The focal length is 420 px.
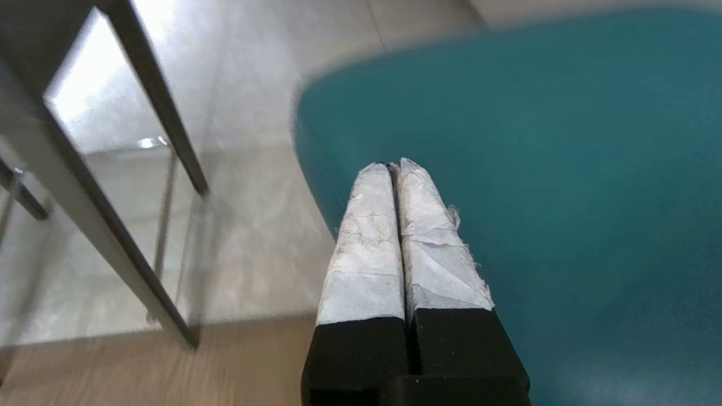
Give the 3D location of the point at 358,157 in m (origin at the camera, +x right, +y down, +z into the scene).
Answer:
(-0.002, -0.030, 0.270)

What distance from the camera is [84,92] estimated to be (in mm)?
1414

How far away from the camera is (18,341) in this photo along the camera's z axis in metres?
0.816

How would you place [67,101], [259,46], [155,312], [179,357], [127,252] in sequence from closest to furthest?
[127,252] → [155,312] → [179,357] → [67,101] → [259,46]

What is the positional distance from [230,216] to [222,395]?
16.97 inches

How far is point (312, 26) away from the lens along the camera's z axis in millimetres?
1722

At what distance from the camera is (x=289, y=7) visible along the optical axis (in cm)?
185.3

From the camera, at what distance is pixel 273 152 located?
3.940 ft

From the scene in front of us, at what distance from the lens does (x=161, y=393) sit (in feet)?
2.481

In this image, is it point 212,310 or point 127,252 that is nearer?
point 127,252

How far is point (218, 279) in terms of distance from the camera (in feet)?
3.009

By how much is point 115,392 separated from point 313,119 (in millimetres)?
742

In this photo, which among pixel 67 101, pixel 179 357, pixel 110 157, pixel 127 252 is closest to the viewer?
pixel 127 252

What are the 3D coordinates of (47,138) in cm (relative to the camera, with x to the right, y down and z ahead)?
(-32.7, -6.8, 42.5)

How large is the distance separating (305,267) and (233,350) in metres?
0.229

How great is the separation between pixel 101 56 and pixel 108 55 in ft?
0.083

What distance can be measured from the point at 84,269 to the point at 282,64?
0.956m

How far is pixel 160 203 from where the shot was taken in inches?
41.97

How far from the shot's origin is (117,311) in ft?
2.832

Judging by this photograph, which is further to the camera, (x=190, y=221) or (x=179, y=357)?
(x=190, y=221)

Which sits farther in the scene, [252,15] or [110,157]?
[252,15]

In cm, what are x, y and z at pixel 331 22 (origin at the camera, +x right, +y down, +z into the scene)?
(-12.3, -76.1, 174.7)

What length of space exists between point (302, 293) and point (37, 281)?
0.592 m
